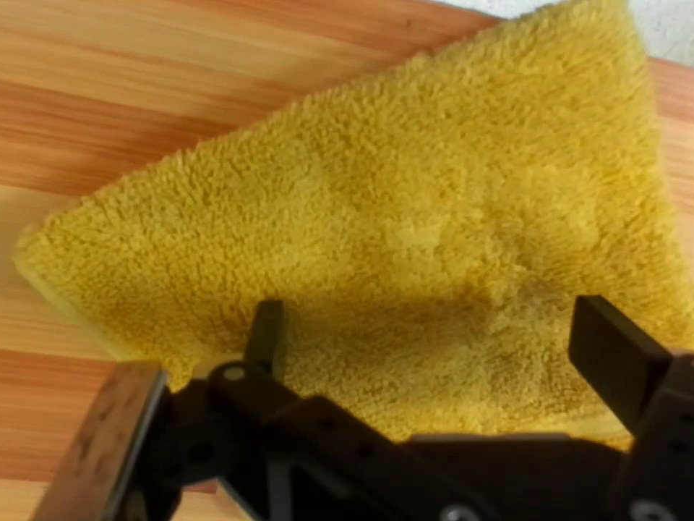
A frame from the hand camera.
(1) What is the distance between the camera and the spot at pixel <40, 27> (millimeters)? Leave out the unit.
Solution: 144
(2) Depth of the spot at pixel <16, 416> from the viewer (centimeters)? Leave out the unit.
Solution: 19.3
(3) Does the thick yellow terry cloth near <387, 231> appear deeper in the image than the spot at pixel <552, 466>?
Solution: yes
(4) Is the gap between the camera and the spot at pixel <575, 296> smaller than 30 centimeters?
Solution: yes
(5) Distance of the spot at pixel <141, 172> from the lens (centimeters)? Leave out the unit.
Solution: 15.1
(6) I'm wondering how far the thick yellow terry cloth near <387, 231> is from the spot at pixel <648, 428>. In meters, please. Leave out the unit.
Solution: 0.088
